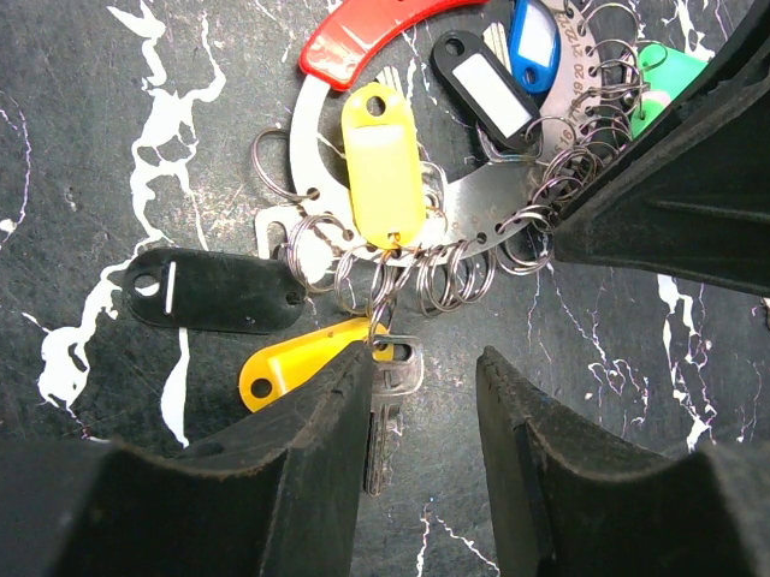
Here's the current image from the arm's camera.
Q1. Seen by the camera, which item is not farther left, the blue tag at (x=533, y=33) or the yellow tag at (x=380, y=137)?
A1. the blue tag

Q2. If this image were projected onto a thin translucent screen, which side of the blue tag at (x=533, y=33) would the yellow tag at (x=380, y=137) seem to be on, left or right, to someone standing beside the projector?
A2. left

